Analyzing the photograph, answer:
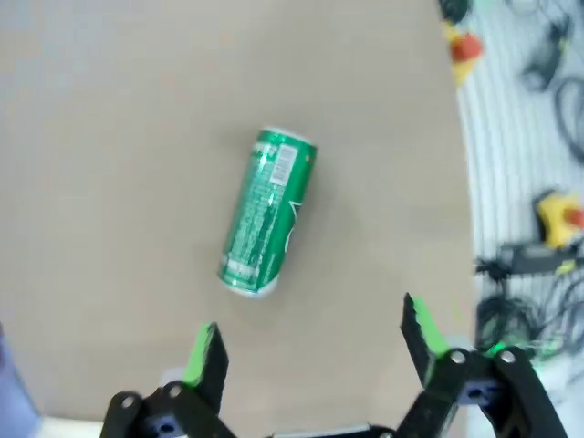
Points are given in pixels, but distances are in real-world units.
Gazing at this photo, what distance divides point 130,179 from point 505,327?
0.589m

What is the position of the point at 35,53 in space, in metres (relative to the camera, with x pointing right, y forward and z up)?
(-0.303, 0.263, 0.201)

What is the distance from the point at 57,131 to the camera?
28.0 cm

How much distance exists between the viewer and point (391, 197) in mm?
310

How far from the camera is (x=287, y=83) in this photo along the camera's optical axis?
29.1 cm

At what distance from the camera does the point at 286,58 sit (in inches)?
11.33

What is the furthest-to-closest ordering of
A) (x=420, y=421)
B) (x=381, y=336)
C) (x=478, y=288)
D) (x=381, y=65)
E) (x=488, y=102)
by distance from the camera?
(x=478, y=288)
(x=488, y=102)
(x=381, y=336)
(x=381, y=65)
(x=420, y=421)

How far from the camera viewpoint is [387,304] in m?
0.323

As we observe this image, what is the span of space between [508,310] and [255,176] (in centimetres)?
48.4

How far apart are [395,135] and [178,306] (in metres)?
0.272

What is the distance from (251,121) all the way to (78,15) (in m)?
0.253

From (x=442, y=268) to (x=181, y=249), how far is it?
0.265 m

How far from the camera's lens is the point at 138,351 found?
0.315 m

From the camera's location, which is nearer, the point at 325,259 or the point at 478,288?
the point at 325,259

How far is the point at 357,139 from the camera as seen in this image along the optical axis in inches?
11.86

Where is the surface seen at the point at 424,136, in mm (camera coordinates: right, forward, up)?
(131, 305, 88)

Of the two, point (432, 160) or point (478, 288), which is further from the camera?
point (478, 288)

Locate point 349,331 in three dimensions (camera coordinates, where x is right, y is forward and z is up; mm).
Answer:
(58, 324, -110)

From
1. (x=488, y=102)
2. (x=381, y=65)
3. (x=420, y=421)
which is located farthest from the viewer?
(x=488, y=102)

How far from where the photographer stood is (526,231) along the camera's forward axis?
1.542 feet

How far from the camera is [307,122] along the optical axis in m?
0.297

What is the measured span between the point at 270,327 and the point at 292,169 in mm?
161

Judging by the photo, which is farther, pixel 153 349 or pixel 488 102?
pixel 488 102
